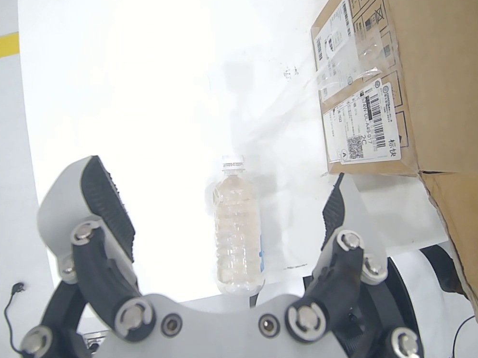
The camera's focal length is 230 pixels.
### If I'm looking through this camera, how far away is the bottle at (240, 274), in centimetres?
Roughly 27.8 centimeters.

### Set the gripper width for the bottle at (240, 274): how wide is it, in centimetres?
Approximately 5.6 centimeters.

### What is the length of the bottle at (240, 274) at its widest or tallest, whichever is longer, in centimetres?
Maybe 17.2 centimeters.

